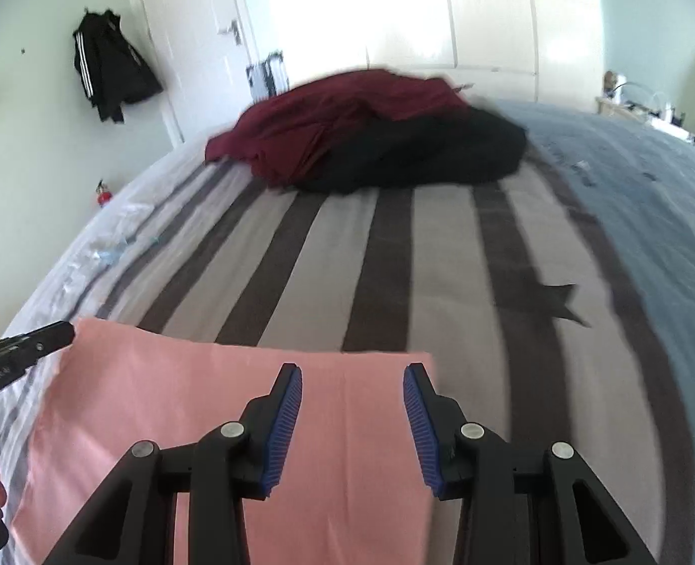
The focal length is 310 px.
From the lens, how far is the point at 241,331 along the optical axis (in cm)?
24.4

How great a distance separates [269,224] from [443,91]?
0.32 metres

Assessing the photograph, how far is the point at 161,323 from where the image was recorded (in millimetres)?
269

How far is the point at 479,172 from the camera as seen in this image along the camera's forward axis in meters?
0.35

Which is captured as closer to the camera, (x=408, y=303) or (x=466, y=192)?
(x=408, y=303)

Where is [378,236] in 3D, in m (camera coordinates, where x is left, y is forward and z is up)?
(-0.030, 0.299, 0.044)

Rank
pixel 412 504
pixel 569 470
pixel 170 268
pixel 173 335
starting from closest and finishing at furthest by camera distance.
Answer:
pixel 569 470 < pixel 412 504 < pixel 173 335 < pixel 170 268

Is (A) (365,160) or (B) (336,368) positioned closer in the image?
(B) (336,368)

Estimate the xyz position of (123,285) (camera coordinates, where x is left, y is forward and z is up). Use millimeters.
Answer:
(295, 335, -2)

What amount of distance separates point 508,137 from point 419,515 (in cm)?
45.1

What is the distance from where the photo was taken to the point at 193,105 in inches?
74.84

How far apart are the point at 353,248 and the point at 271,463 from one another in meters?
0.24

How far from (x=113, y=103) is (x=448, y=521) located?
7.997 ft

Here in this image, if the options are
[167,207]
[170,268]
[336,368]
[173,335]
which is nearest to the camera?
[336,368]

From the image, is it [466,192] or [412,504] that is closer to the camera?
[412,504]

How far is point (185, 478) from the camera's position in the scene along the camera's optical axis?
0.06 meters

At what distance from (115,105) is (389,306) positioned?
91.54 inches

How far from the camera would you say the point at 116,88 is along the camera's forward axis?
1.36m

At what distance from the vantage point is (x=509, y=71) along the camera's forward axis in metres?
1.02

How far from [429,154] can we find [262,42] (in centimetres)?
195.7

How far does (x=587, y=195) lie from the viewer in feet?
0.99

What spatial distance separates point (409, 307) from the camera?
23.0cm

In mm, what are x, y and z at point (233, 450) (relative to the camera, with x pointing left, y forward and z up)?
(30, 70, -44)
